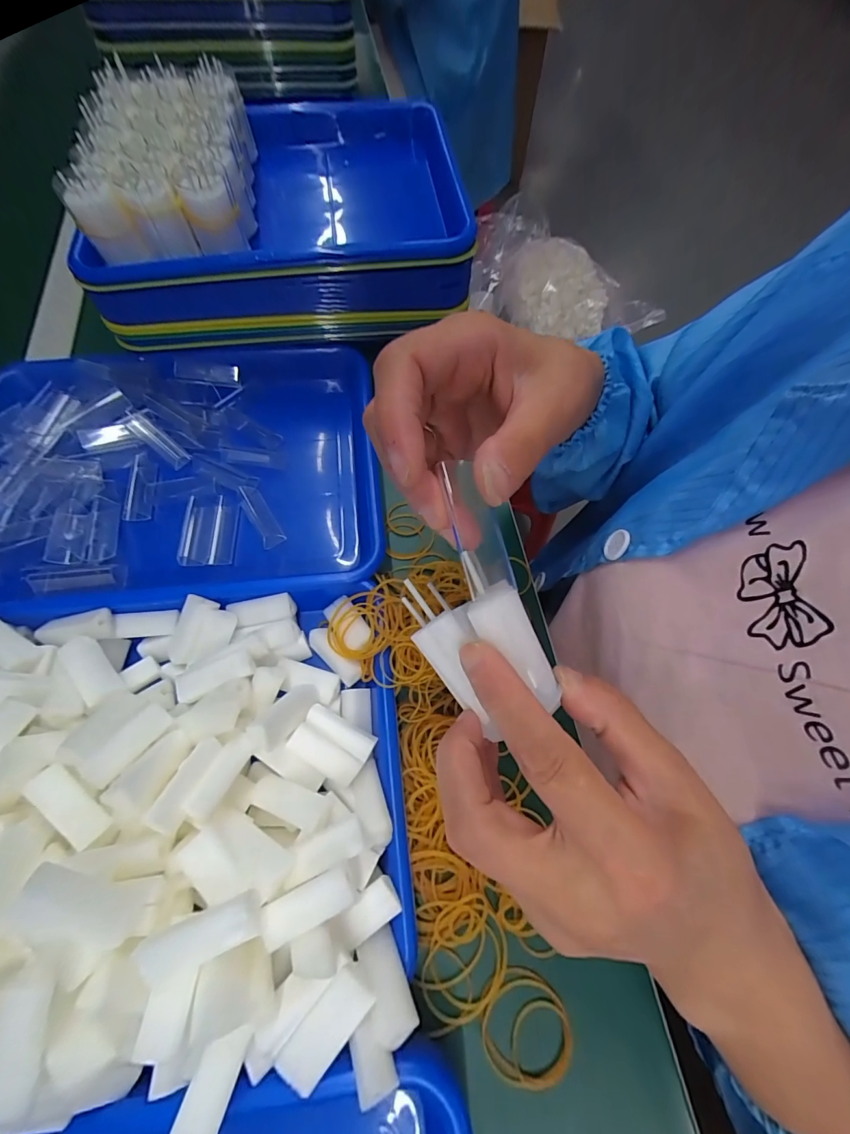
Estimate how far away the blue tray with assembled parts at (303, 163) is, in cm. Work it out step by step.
Endpoints: (59, 182), (450, 147)
Actual size ≈ 35.3 cm
Size in pixels = √((450 - 59)² + (182 - 147)²) = 393 px
Focal length ≈ 420 px
Depth = focal length · actual size / size in pixels = 420 · 35.3 / 393 = 37.7 cm
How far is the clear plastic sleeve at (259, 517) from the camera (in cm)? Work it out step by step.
Endpoints: (244, 486), (277, 545)
Actual size ≈ 5.5 cm
Size in pixels = √((277 - 244)² + (545 - 486)²) = 68 px
Depth = focal length · actual size / size in pixels = 420 · 5.5 / 68 = 34.0 cm
